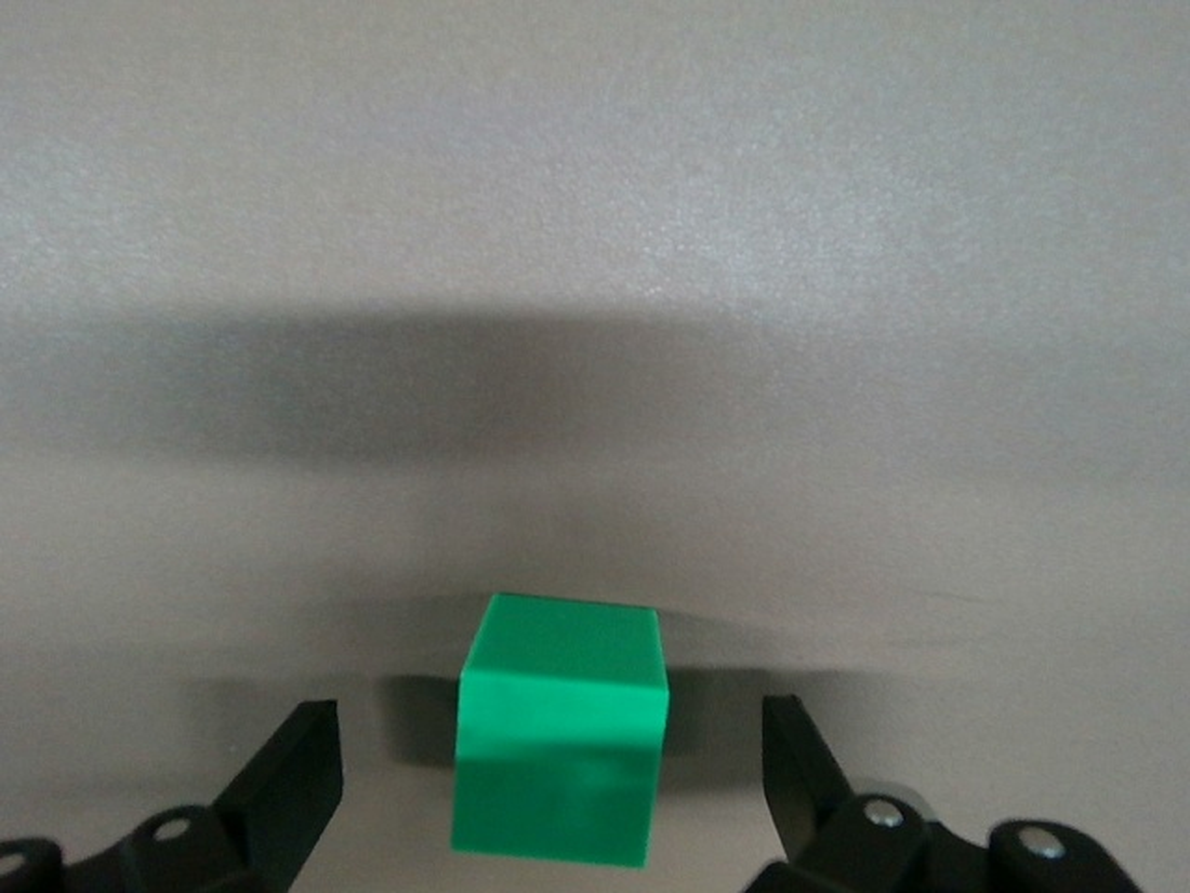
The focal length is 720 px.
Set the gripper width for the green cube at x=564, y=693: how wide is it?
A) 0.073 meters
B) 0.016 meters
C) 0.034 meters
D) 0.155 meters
C)
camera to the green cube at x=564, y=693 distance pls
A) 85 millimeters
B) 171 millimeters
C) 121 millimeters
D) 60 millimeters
C)
